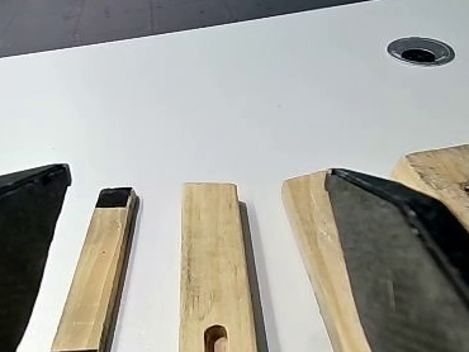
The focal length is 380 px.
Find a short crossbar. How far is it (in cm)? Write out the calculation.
Position in the image: (90, 299)
Opposite edges: (67, 295), (118, 309)
Size in pixels = √((118 − 67)² + (309 − 295)²) = 53 px
True size ≈ 2.8 cm
Depth = focal length × true size / size in pixels = 380 × 2.8 / 53 = 20.1 cm
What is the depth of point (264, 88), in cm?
36.2
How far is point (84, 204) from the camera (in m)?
0.276
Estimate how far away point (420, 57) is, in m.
0.371
